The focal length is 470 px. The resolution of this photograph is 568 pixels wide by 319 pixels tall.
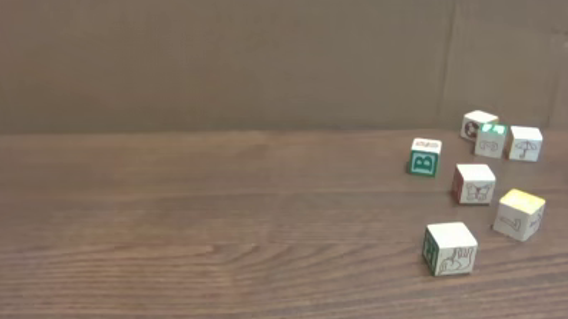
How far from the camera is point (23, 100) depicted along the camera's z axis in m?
0.676

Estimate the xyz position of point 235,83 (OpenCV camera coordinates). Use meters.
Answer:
(-0.063, -0.098, 0.622)

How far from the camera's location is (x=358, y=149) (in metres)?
0.567

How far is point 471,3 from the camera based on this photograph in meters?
0.550

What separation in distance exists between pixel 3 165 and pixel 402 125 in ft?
1.639

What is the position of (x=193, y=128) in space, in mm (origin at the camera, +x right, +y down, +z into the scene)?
(-124, -43, 655)

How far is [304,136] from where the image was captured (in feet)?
1.980

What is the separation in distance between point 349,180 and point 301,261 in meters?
0.144

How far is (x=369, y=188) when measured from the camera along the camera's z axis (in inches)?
18.90

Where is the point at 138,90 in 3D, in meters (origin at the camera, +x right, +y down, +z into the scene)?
(-0.197, -0.092, 0.642)

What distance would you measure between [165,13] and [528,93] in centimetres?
47.0

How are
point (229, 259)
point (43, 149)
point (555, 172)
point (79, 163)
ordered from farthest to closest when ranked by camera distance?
point (43, 149), point (79, 163), point (555, 172), point (229, 259)

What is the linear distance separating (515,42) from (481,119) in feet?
0.342

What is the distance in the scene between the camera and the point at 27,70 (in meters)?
0.653

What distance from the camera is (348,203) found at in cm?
45.6

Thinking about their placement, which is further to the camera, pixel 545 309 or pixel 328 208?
pixel 328 208

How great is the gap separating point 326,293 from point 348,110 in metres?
0.328

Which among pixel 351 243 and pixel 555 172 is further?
pixel 555 172

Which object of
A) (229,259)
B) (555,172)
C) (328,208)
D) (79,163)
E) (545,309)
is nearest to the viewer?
(545,309)

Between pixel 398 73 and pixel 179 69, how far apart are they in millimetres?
283

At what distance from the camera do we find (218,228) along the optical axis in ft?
1.397

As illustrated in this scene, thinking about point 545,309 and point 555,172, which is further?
point 555,172

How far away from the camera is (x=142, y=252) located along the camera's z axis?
0.399m
